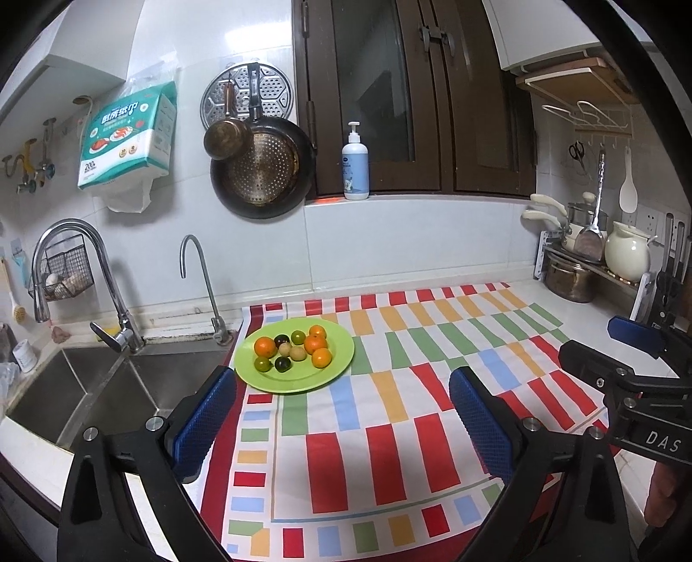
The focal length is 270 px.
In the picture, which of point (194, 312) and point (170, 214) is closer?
point (170, 214)

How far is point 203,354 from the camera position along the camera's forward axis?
0.53m

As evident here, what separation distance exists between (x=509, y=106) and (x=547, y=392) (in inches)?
32.42

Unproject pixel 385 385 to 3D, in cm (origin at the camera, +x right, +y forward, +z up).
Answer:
(6.7, 39.7, -14.5)

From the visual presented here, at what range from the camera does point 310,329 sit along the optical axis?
0.51 metres

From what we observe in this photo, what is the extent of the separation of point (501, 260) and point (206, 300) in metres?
0.84

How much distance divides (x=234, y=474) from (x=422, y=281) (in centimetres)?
59.5

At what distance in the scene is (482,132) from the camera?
23.54 inches

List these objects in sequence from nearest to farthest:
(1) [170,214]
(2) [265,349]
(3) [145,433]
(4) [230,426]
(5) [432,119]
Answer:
(3) [145,433] < (4) [230,426] < (2) [265,349] < (1) [170,214] < (5) [432,119]

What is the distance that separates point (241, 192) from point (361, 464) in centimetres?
52.2

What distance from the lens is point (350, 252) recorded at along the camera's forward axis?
62.6 cm

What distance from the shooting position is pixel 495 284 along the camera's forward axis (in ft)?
2.26

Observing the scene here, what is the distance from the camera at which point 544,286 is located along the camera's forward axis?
66.7cm

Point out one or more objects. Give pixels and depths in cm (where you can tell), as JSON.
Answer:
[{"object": "steel sink", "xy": [113, 384]}, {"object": "green plate", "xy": [337, 346], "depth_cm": 48.6}, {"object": "colourful striped cloth", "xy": [432, 346], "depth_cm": 48.0}]

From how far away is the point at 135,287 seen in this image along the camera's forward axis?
0.57 meters

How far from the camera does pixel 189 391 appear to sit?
1.846 ft

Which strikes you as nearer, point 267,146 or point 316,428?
point 316,428

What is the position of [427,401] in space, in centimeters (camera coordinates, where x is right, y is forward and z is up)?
(12.5, 35.5, -15.9)
